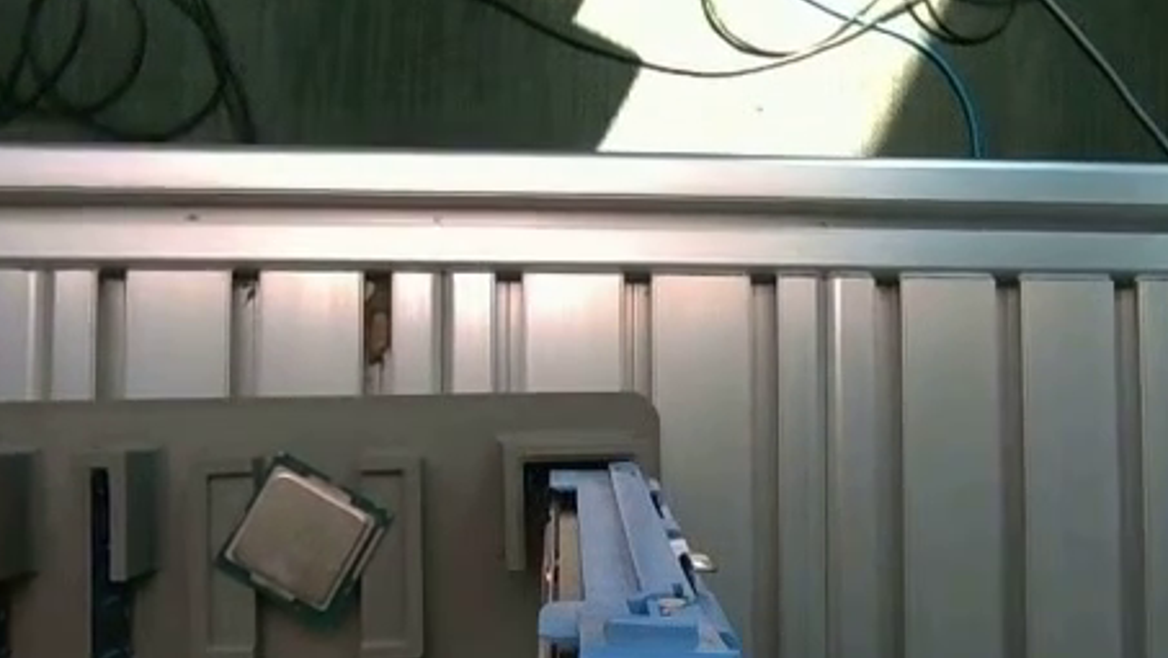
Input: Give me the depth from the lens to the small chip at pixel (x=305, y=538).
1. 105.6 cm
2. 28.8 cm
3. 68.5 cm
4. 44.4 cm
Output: 2
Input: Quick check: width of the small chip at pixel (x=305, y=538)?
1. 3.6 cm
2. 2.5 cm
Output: 1
